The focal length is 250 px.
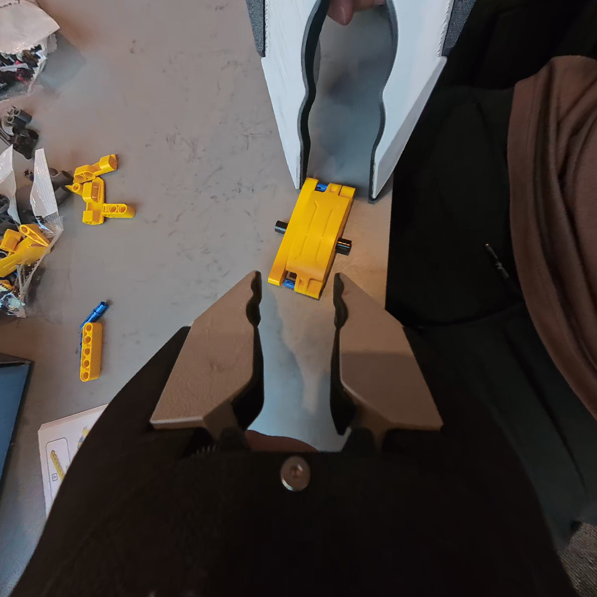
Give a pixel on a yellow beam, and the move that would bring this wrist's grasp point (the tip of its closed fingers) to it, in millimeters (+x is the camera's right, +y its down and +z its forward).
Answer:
(90,350), offset (-142, 51, 19)

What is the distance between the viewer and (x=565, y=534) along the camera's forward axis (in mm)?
213

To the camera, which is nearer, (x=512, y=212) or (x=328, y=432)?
(x=328, y=432)

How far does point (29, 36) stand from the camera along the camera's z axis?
0.191 meters

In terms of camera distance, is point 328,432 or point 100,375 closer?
point 328,432

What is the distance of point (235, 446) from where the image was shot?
57 millimetres

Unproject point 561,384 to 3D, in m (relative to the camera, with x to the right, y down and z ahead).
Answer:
(0.211, 0.069, 0.201)

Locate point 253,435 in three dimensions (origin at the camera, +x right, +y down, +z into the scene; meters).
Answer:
(-0.026, 0.079, 0.145)

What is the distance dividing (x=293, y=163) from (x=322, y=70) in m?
0.083

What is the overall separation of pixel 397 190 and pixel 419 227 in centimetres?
4.1

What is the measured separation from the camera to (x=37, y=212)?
7.28 inches

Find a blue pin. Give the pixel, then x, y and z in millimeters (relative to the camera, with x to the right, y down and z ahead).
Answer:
(95, 312), at (-144, 10, 177)

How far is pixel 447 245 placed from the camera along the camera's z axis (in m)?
0.229

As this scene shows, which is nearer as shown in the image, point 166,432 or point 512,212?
point 166,432

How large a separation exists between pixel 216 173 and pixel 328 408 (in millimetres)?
174

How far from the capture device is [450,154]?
228mm

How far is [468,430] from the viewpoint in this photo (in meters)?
0.061

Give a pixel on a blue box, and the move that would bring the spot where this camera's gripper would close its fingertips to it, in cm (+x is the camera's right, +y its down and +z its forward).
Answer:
(10, 404), offset (-20.3, 8.9, 2.4)

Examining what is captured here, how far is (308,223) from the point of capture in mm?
149

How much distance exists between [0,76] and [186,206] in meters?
0.218
